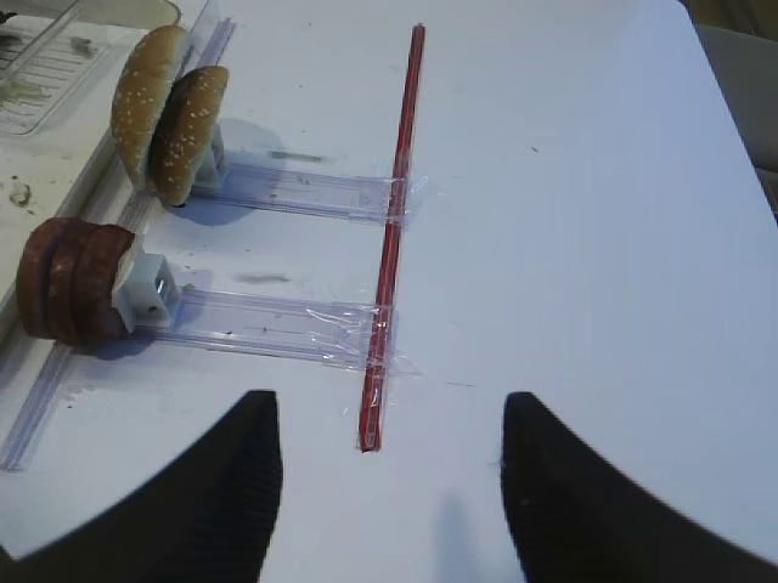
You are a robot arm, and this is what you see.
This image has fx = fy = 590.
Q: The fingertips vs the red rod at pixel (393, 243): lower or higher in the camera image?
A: lower
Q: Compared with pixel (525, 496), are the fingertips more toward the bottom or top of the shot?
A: top
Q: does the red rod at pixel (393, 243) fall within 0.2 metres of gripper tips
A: no
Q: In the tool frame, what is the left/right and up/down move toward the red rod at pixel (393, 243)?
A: right 0.002 metres and down 0.040 metres
